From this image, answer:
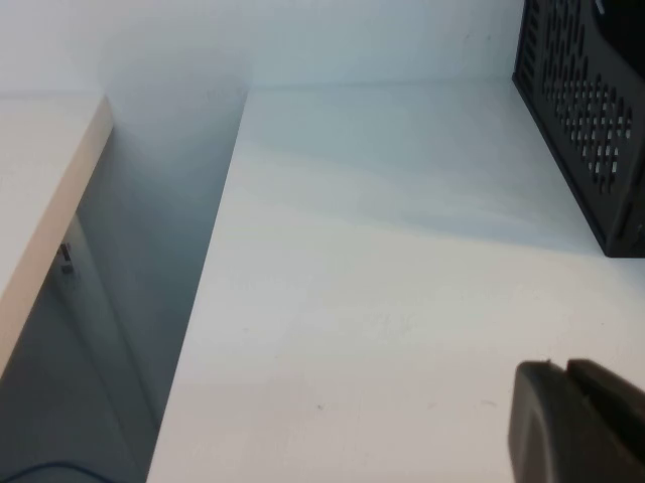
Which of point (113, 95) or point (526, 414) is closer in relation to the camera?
point (526, 414)

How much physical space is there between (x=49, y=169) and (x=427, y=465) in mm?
374

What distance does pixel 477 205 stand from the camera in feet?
1.417

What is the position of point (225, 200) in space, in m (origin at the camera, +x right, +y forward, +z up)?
(-0.068, 0.447, 0.036)

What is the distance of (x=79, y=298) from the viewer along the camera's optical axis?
65.6 cm

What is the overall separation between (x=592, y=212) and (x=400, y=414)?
21.0cm

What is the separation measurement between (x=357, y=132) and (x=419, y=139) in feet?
0.175

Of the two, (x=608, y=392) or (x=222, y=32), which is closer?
(x=608, y=392)

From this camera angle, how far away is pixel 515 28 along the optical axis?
556 mm

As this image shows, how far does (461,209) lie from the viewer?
42.8 centimetres

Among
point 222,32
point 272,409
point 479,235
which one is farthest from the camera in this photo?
point 222,32

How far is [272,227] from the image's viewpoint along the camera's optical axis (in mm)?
419

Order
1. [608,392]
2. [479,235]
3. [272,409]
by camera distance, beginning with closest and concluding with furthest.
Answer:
[608,392], [272,409], [479,235]

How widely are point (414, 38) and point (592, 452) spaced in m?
0.532

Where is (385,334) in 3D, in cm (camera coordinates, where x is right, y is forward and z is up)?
(3.7, 33.8, -4.7)

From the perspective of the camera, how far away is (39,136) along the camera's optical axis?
20.84 inches

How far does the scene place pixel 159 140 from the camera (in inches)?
24.53

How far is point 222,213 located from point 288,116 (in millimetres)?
152

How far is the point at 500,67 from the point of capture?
0.579 meters

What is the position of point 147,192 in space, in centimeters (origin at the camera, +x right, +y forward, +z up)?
(-18.5, 66.3, 6.2)

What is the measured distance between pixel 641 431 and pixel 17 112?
59.8cm

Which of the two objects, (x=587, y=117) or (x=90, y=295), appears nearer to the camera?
(x=587, y=117)

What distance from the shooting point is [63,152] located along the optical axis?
0.507 metres
